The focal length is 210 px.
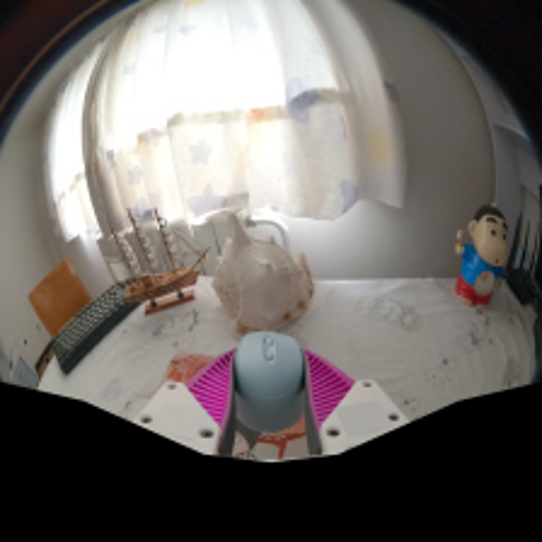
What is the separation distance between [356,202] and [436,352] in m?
0.453

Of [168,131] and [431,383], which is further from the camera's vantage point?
[168,131]

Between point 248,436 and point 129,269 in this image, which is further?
point 129,269

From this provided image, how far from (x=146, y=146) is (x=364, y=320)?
2.524 feet

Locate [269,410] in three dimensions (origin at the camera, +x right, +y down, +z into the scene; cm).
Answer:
(-0.1, 8.4, 10.7)

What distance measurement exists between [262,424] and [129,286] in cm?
40.9

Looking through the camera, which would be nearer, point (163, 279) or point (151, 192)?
point (163, 279)

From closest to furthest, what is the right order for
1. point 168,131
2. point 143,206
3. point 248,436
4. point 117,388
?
point 248,436 → point 117,388 → point 168,131 → point 143,206

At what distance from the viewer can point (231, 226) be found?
34.7 centimetres

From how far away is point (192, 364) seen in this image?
0.305 metres

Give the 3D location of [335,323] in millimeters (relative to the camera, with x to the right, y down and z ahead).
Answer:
(113, 94, 357)

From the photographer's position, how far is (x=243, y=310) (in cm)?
33.9

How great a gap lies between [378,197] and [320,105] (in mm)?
304

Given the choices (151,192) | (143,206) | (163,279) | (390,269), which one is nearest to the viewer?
(163,279)

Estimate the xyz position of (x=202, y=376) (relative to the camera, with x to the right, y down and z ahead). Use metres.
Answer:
(-0.038, 0.059, 0.102)

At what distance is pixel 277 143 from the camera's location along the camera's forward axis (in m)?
0.458

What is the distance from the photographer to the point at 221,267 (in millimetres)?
368

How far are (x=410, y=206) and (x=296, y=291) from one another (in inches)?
18.68

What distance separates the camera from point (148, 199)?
0.606 metres

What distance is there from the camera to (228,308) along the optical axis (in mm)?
378

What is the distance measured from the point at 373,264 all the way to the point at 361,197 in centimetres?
24.2

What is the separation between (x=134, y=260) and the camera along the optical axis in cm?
36.2

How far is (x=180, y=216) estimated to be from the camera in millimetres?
661
